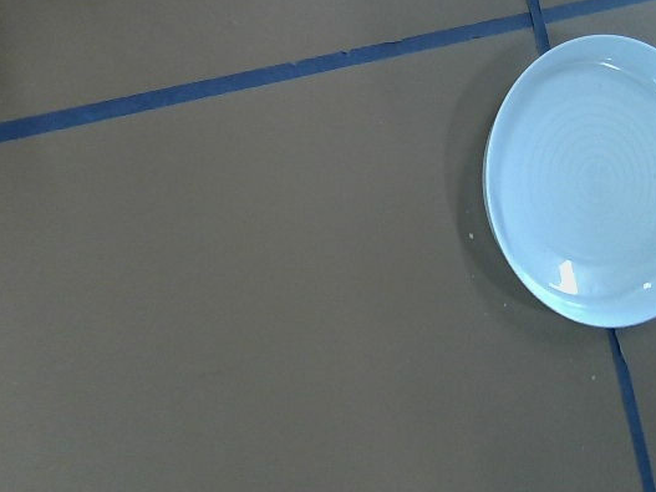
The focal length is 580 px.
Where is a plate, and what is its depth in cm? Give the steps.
Position in the image: (608, 167)
Opposite edges: (605, 35), (605, 325)
Apparent size = 325 - 35 = 290 px
Actual size ~ 18.9 cm
Distance from the camera = focal length * actual size / apparent size = 580 * 18.9 / 290 = 37.8 cm
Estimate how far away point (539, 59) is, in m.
0.36
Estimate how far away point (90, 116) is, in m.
0.30
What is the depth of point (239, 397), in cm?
32.1
